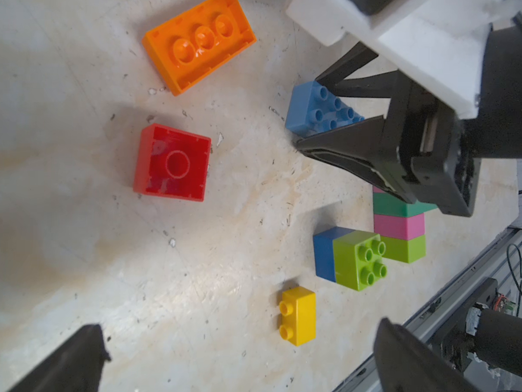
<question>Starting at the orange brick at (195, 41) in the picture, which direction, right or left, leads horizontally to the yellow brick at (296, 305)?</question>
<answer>right</answer>
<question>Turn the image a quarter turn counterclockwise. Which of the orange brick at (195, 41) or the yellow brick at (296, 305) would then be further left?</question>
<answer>the orange brick</answer>
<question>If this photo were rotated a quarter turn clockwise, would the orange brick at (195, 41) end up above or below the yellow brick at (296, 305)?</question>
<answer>above</answer>
